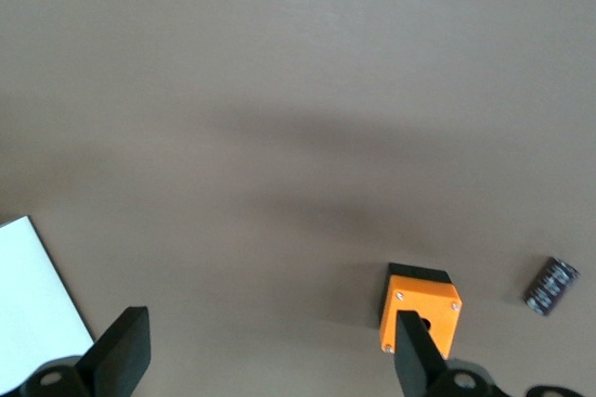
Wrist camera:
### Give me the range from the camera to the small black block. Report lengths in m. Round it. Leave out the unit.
0.46

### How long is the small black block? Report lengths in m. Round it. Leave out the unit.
0.06

